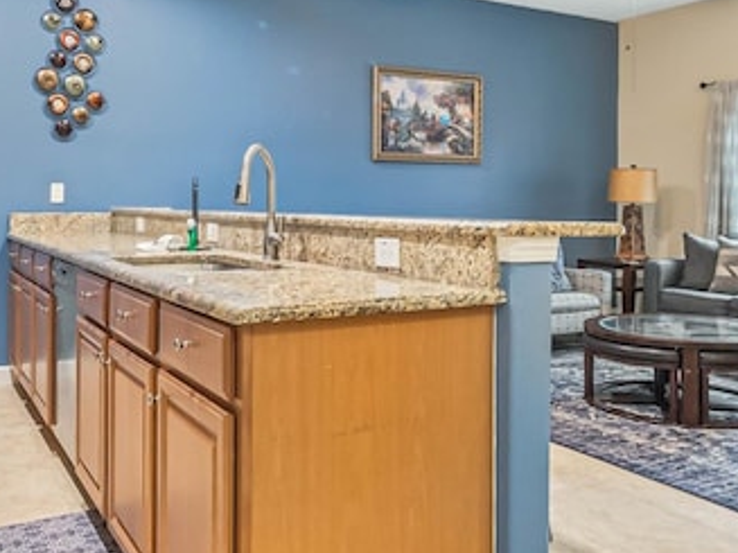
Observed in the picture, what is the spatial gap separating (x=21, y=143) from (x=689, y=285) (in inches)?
181

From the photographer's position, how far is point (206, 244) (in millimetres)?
3491

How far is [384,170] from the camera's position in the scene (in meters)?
6.00

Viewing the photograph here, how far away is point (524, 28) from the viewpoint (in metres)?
6.56

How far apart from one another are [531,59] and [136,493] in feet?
17.9

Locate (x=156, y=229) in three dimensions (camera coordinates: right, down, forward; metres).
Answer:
(-1.10, -0.25, 4.14)

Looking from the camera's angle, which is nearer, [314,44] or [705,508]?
[705,508]

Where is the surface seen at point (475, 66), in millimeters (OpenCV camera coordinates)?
(860, -1705, 6328)

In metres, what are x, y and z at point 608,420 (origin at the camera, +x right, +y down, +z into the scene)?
(1.16, 0.69, 3.94)

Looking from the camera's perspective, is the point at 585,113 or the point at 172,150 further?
the point at 585,113

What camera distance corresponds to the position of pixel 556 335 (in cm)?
573

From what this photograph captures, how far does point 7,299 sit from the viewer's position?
4597mm

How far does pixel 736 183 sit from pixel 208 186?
157 inches

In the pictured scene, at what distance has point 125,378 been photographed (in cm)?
224

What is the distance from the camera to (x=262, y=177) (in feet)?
17.4

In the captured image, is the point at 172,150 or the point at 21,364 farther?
the point at 172,150

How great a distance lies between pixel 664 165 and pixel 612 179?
662 mm

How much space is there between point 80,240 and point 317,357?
9.09 feet

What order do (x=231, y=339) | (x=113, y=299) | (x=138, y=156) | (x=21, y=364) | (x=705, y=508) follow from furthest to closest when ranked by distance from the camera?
1. (x=138, y=156)
2. (x=21, y=364)
3. (x=705, y=508)
4. (x=113, y=299)
5. (x=231, y=339)

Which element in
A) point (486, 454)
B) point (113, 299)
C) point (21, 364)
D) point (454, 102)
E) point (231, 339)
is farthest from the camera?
point (454, 102)

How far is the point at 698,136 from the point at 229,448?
590 cm

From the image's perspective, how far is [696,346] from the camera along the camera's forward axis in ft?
12.2

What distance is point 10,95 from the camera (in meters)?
4.54
